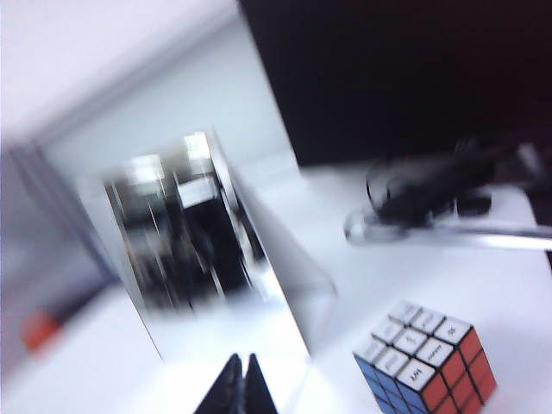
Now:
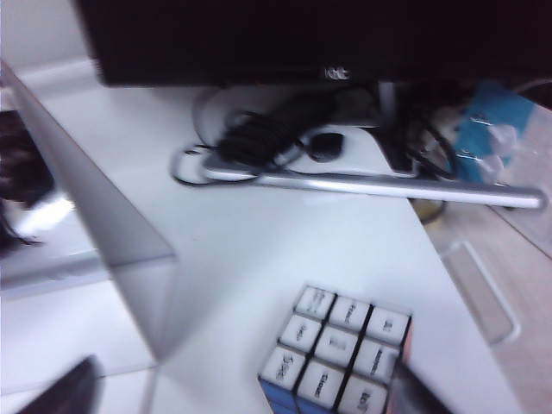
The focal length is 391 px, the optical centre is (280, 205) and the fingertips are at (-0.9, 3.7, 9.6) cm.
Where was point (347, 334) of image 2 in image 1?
[419, 334]
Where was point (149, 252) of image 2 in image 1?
[313, 283]
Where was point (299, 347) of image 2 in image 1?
[384, 339]
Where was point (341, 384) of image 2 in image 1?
[404, 363]
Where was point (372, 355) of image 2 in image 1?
[432, 348]
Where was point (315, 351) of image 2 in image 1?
[395, 343]
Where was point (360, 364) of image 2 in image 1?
[422, 353]
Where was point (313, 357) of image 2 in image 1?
[392, 346]
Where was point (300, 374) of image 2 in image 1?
[380, 355]
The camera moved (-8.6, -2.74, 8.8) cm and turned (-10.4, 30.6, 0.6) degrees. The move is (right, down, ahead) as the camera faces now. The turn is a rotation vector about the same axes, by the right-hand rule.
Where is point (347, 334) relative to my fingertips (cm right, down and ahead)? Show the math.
Match in image 1: (419, 334)
Lens distortion: small
With the camera's turn undone = (419, 334) rotated by (10.4, -30.6, -0.6) degrees = (203, 254)
Shift in x = 203 - 347 = -144 px
Pixels from centre = 203 - 280 = -77 px
Depth = (focal length * move right - pixels from centre * move ahead) / shift = (391 * (-8.6) - (-77) * 8.8) / (-144) = (-3362.6 - (-677.6)) / (-144) = -2685 / (-144) = 18.6 cm
Right of the camera = (x - centre x) * depth / focal length = (347 - 280) * 18.6 / 391 = 3.2 cm
Down from the camera = (y - centre y) * depth / focal length = (334 - 205) * 18.6 / 391 = 6.1 cm
Offset = (right, down, depth) - fingertips = (3.2, 6.1, 18.6) - (-0.9, 3.7, 9.6) = (4.1, 2.4, 9.0) cm
Would closing now pinch that exact spot? no
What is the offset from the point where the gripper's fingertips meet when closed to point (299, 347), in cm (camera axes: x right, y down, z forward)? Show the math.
Match in image 1: (384, 339)
Lens distortion: small
With the camera's turn undone = (384, 339) rotated by (10.4, -30.6, -0.6) degrees = (171, 262)
Shift in x = 171 - 299 = -128 px
Pixels from centre = 171 - 280 = -109 px
Depth = (focal length * move right - pixels from centre * move ahead) / shift = (391 * (-8.6) - (-109) * 8.8) / (-128) = (-3362.6 - (-959.2)) / (-128) = -2403.4 / (-128) = 18.8 cm
Right of the camera = (x - centre x) * depth / focal length = (299 - 280) * 18.8 / 391 = 0.9 cm
Down from the camera = (y - centre y) * depth / focal length = (347 - 205) * 18.8 / 391 = 6.8 cm
Offset = (right, down, depth) - fingertips = (0.9, 6.8, 18.8) - (-0.9, 3.7, 9.6) = (1.8, 3.1, 9.2) cm
Would closing now pinch that exact spot? no
